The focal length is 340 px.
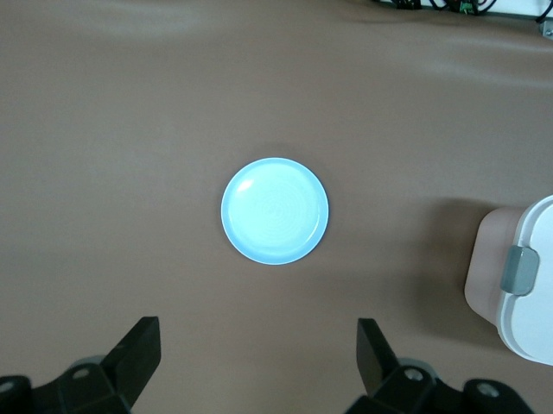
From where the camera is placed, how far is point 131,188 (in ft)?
1.951

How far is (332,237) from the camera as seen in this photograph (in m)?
0.602

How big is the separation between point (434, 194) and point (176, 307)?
19.97 inches

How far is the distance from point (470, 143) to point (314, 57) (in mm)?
321

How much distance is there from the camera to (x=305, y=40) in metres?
0.589

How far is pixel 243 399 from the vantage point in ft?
2.001

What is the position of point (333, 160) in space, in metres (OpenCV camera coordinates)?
(0.096, -0.089, 0.597)

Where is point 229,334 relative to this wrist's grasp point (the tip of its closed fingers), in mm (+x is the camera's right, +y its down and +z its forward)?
(-80, 162, 441)

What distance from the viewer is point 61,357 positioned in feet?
1.980

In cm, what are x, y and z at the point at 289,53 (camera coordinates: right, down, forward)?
(1.7, -27.9, 59.0)

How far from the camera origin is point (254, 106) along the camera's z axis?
1.943 ft

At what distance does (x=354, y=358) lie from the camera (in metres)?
0.609

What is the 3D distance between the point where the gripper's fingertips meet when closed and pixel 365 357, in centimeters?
5.3

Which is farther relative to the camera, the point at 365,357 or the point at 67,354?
the point at 67,354

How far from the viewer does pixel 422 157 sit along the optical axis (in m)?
0.599

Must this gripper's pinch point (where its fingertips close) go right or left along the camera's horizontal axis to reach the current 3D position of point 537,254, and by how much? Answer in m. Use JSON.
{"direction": "right", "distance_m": 0.359}

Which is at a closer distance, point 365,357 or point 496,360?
point 365,357

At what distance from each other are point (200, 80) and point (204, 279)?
1.165 feet

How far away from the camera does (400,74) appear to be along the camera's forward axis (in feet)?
1.946

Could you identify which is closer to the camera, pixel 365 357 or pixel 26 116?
pixel 365 357

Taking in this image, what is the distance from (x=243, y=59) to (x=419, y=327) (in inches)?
22.74

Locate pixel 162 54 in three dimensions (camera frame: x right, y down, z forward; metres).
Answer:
(-0.206, -0.276, 0.587)

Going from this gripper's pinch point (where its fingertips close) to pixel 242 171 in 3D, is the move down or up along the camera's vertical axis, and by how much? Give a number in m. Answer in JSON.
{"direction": "up", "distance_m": 0.131}

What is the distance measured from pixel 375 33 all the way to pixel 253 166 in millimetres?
322

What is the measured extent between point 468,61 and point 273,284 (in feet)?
1.742
